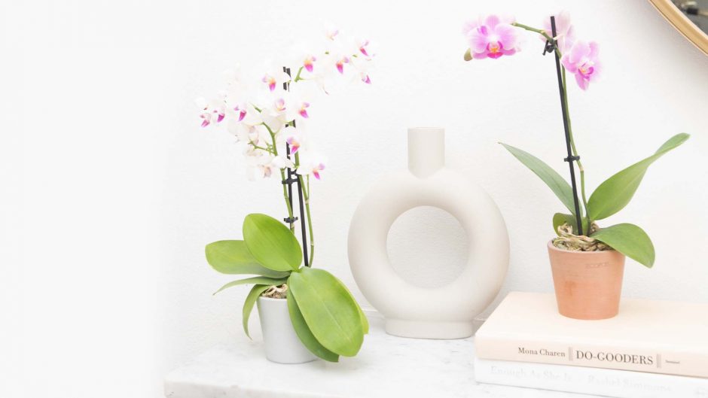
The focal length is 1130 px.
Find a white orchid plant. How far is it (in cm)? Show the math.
Location: (294, 160)
Endpoints: (285, 61), (309, 350)
Size in pixels = √((309 − 285)² + (350 − 61)²) = 290 px
True size ≈ 26.3 cm
Distance from the camera = focal length × true size / size in pixels = 1130 × 26.3 / 290 = 102.5 cm
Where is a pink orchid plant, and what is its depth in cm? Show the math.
Location: (607, 192)
Endpoints: (512, 19), (645, 265)
Size in pixels = √((645 − 512)² + (265 − 19)²) = 280 px
True size ≈ 24.3 cm
Distance from the camera = focal length × true size / size in pixels = 1130 × 24.3 / 280 = 98.1 cm
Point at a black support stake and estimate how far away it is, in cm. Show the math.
Location: (565, 126)
Endpoints: (551, 16), (580, 233)
Size in pixels = √((580 − 551)² + (233 − 16)²) = 219 px
True size ≈ 19.4 cm
Distance from the camera = focal length × true size / size in pixels = 1130 × 19.4 / 219 = 100.1 cm
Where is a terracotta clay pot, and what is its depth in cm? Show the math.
Location: (587, 282)
Endpoints: (548, 250), (618, 308)
Size in pixels = √((618 − 548)² + (308 − 250)²) = 91 px
True size ≈ 7.9 cm
Distance from the camera = focal length × true size / size in pixels = 1130 × 7.9 / 91 = 98.1 cm
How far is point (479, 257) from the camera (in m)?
1.076
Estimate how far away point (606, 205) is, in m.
1.003
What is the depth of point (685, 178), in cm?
107.7
